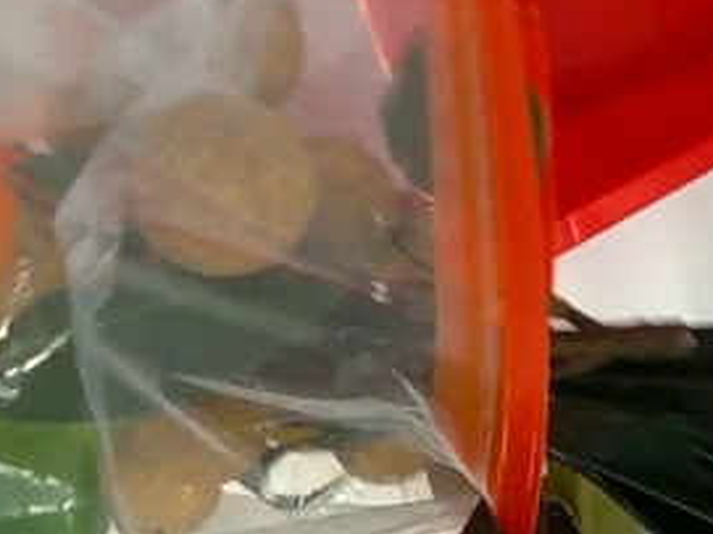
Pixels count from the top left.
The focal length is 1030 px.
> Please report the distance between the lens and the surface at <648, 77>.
462 millimetres.
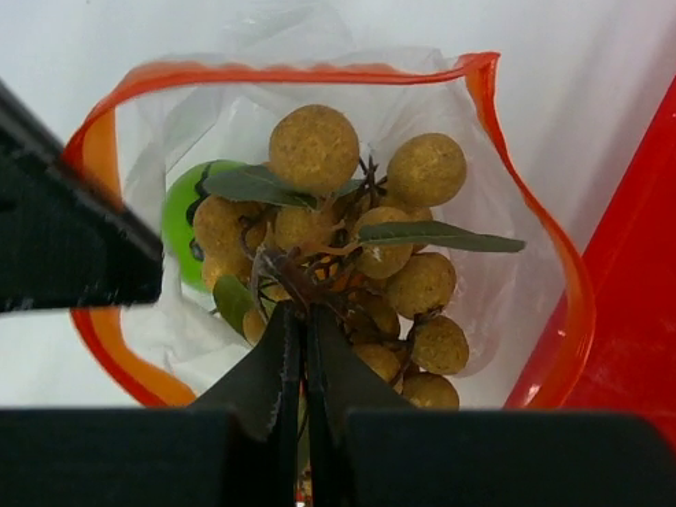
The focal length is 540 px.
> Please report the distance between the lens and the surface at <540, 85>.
338 millimetres.
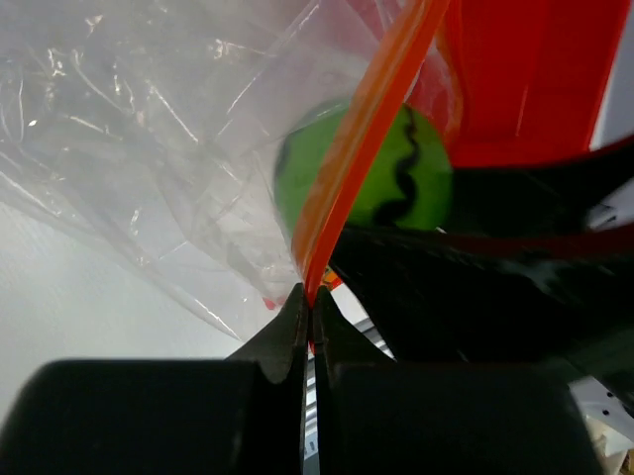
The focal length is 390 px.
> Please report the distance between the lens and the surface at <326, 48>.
294 millimetres.
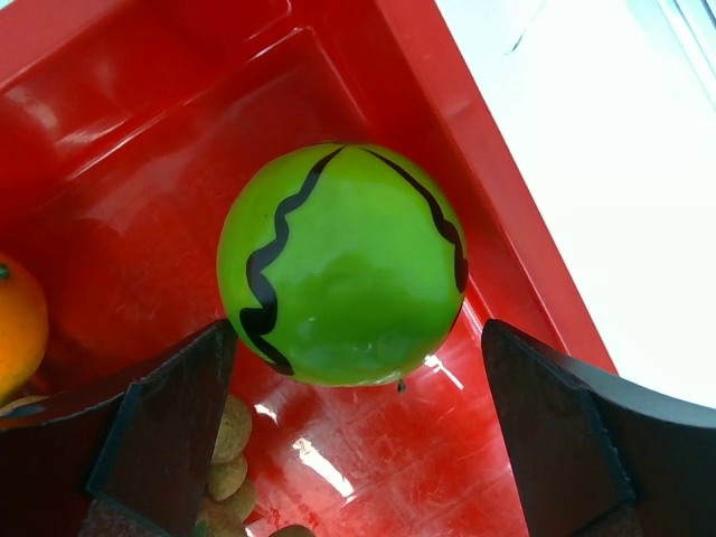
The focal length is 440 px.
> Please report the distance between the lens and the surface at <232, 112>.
176 millimetres.
